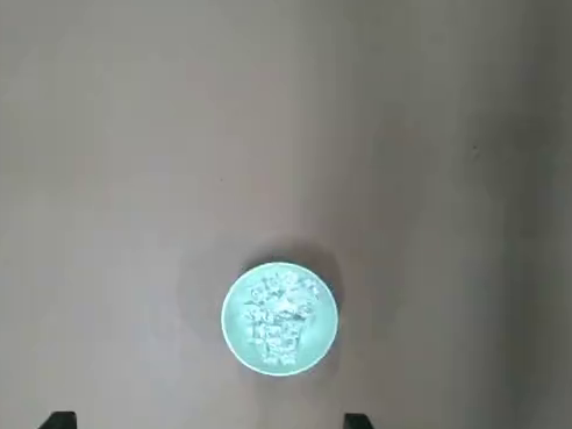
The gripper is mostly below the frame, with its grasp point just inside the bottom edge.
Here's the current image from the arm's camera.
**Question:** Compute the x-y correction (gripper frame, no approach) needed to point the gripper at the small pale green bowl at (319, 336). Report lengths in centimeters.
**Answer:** right 10.3cm / down 7.7cm

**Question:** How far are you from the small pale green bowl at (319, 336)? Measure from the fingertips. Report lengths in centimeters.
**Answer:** 41.6cm

